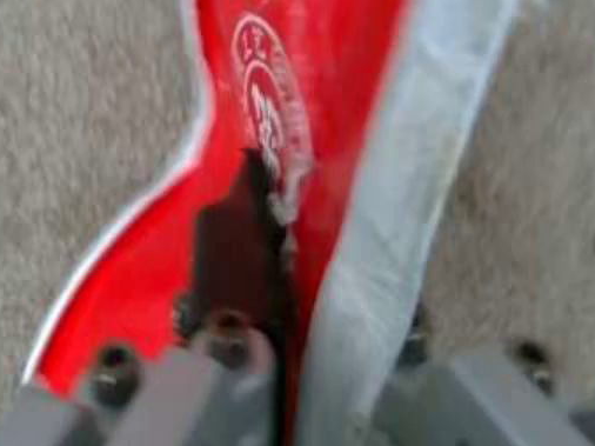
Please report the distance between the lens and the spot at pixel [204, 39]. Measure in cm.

That's 16.1 cm.

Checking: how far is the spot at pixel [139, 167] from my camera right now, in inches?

Roughly 6.5 in.

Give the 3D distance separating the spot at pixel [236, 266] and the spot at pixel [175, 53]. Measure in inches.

Looks like 2.8 in.

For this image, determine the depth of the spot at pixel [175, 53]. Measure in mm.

Around 162 mm.

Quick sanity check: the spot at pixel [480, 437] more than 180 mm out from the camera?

No

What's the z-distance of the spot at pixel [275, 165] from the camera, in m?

Approximately 0.127 m.

